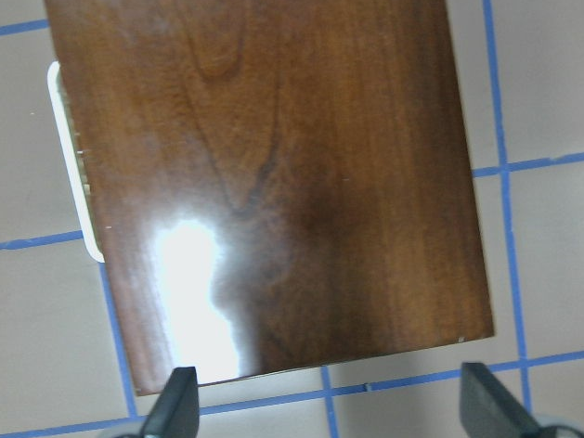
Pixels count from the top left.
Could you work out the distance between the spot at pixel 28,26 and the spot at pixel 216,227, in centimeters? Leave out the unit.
38.8
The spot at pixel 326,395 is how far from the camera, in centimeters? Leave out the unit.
53.1
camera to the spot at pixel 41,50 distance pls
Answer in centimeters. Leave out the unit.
49.2
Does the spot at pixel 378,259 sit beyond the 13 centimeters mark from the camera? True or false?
True.
